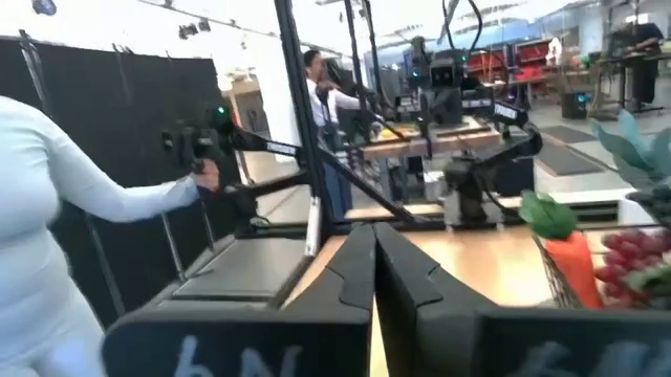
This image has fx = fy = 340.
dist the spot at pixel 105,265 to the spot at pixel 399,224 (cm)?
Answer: 193.5 cm
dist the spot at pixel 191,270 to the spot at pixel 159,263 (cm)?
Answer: 32.8 cm
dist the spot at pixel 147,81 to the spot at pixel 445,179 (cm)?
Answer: 244.9 cm
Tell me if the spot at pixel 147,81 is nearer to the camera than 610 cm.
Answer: yes
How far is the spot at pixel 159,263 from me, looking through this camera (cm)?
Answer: 238.6 cm
